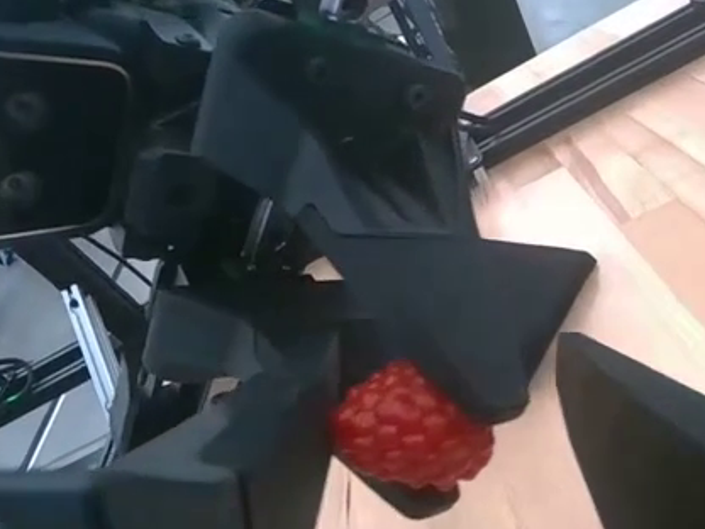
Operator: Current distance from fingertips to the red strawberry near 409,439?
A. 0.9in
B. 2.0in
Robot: A
